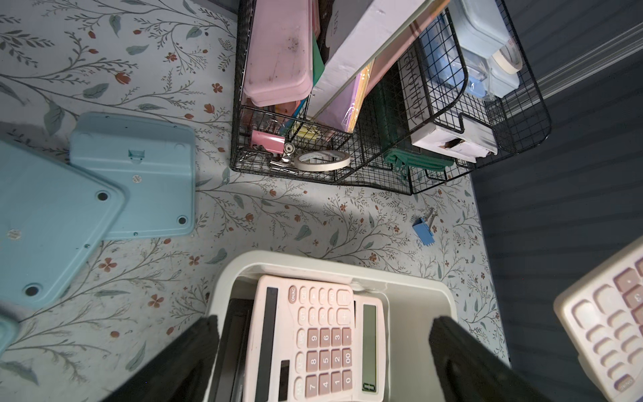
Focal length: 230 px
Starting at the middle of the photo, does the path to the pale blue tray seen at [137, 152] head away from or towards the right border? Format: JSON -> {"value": "away from"}
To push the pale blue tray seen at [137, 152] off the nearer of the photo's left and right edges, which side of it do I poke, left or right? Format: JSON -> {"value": "right"}
